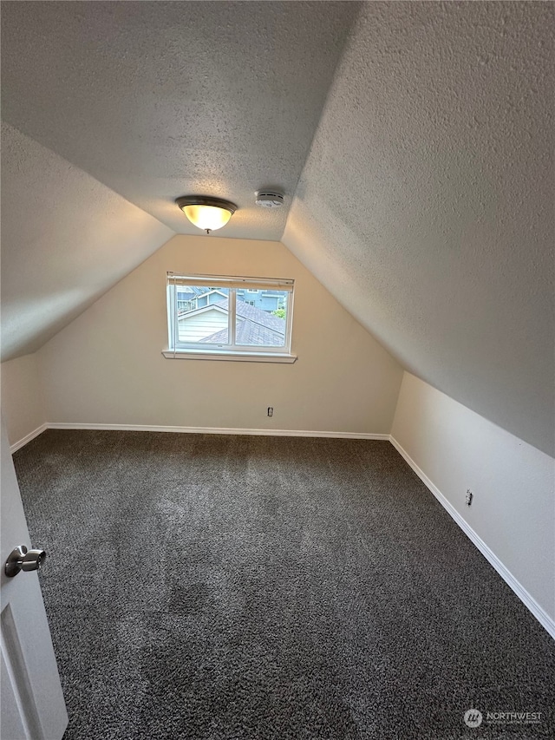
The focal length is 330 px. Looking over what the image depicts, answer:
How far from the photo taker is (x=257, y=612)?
1.58 metres

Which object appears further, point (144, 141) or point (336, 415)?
point (336, 415)

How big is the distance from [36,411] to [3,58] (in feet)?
10.2

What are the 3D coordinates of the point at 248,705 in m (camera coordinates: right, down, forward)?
(-0.11, 1.27, 1.23)

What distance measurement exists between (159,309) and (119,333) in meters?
0.44

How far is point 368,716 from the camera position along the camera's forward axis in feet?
4.01

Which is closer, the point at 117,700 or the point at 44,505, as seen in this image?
the point at 117,700

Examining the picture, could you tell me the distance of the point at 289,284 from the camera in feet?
9.55

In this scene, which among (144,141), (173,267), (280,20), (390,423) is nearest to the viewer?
(280,20)

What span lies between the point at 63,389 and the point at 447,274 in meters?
3.30

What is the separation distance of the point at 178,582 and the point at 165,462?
119 cm

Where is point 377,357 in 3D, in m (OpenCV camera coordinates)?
(0.97, -0.12, 3.14)

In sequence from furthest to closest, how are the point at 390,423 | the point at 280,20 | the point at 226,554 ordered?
the point at 390,423 > the point at 226,554 > the point at 280,20

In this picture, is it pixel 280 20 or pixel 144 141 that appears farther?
pixel 144 141

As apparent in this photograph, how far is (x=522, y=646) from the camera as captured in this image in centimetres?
150

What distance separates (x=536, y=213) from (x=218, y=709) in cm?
179

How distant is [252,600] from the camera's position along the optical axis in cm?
164

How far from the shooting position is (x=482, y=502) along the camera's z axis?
2.06 m

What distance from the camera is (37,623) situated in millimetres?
921

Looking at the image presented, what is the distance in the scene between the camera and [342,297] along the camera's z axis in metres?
2.58

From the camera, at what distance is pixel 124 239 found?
6.34ft

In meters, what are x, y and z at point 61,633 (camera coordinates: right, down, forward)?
(-0.95, 1.16, 1.44)

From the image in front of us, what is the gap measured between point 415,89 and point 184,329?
2810 mm
